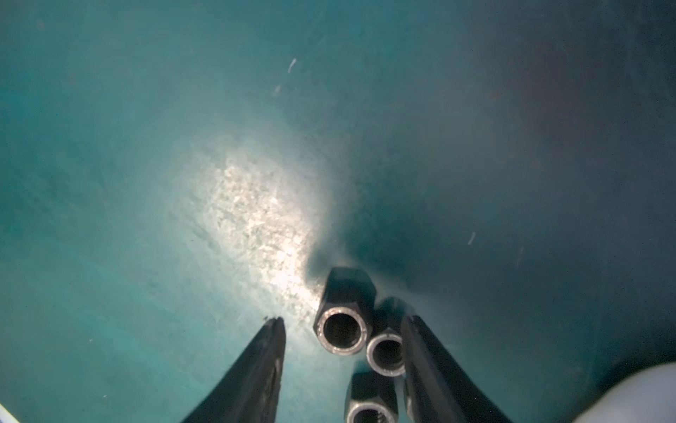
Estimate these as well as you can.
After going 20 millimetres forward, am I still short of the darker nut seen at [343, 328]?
No
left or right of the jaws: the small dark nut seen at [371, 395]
Right
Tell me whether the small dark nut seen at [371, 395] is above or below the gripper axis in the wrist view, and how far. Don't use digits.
Down thirty-six millimetres
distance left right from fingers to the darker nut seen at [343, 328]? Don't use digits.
Right three millimetres
